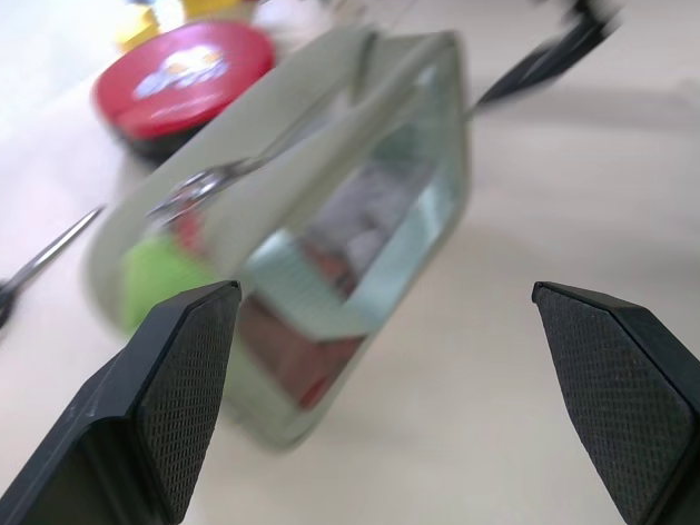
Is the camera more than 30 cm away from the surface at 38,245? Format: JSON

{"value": true}

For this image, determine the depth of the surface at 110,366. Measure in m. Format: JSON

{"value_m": 0.066}

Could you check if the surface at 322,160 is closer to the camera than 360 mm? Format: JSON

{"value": true}

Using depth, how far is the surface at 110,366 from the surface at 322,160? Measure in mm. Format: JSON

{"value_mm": 133}

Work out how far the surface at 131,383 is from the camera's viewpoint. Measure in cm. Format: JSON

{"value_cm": 6.0}

